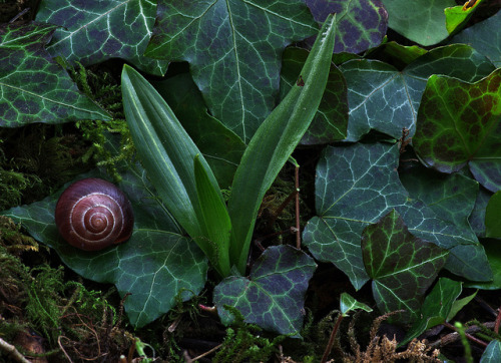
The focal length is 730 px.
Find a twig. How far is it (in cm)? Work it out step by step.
Position in the image: (298, 208)
Edges: (297, 165), (298, 249)
Apparent size = √((298 − 297)² + (249 − 165)²) = 84 px
Actual size ≈ 2.4 cm
Distance from the camera = focal length × actual size / apparent size = 730 × 2.4 / 84 = 20.9 cm
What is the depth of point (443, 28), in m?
0.240
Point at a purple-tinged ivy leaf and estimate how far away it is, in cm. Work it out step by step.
Position in the image: (399, 265)
Edges: (384, 216), (415, 319)
Apparent size = √((415 − 384)² + (319 − 216)²) = 108 px
Actual size ≈ 3.0 cm
Distance from the camera = focal length × actual size / apparent size = 730 × 3.0 / 108 = 20.3 cm
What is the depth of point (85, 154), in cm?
21.4
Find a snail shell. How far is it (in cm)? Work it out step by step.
Position in the image: (94, 215)
Edges: (56, 207), (133, 223)
Apparent size = √((133 − 56)² + (223 − 207)²) = 79 px
Actual size ≈ 2.1 cm
Distance from the camera = focal length × actual size / apparent size = 730 × 2.1 / 79 = 19.4 cm
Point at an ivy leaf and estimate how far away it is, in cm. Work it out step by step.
Position in the image: (371, 200)
Edges: (317, 184), (491, 272)
Apparent size = √((491 − 317)² + (272 − 184)²) = 195 px
Actual size ≈ 5.8 cm
Distance from the camera = focal length × actual size / apparent size = 730 × 5.8 / 195 = 21.7 cm
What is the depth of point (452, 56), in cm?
23.0
